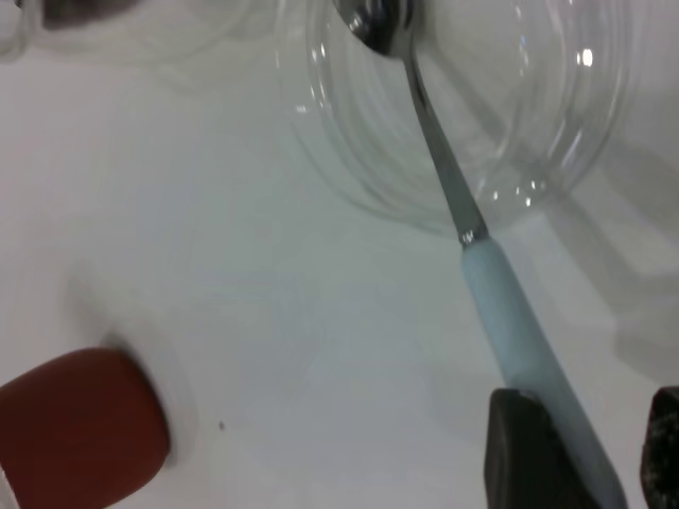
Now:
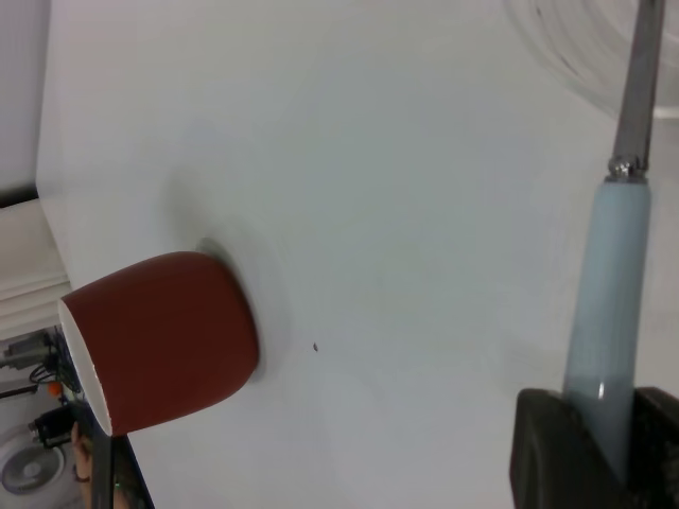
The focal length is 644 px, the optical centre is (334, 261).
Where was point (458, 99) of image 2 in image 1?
[308, 201]
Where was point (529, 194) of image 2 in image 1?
[373, 275]
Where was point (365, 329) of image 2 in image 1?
[263, 402]
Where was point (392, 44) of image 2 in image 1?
[250, 157]
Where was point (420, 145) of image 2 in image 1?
[285, 239]
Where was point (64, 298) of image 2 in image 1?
out of view
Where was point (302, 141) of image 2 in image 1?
[187, 239]
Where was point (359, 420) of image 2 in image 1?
[269, 488]
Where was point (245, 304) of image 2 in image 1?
[152, 392]
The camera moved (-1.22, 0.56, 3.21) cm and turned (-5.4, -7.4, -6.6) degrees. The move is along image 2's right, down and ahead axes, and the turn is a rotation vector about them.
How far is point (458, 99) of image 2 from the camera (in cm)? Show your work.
Same point in image 1: (308, 201)
Lens distortion: small
Without the rotation = (308, 201) rotated by (5.4, 7.4, 6.6) degrees = (402, 141)
Disparity in x = 402 - 458 = -56 px
Pixels from centre = 402 - 334 = 68 px
Depth = (focal length * move right - pixels from centre * move ahead) / disparity = (644 * (-1.22) - 68 * 3.21) / (-56) = (-785.68 - 218.28) / (-56) = -1003.96 / (-56) = 17.9 cm
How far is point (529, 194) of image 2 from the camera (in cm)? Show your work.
Same point in image 1: (373, 275)
Lens distortion: small
Without the rotation = (373, 275) rotated by (5.4, 7.4, 6.6) degrees = (459, 223)
Disparity in x = 459 - 529 = -70 px
Pixels from centre = 459 - 334 = 125 px
Depth = (focal length * move right - pixels from centre * move ahead) / disparity = (644 * (-1.22) - 125 * 3.21) / (-70) = (-785.68 - 401.25) / (-70) = -1186.93 / (-70) = 17.0 cm
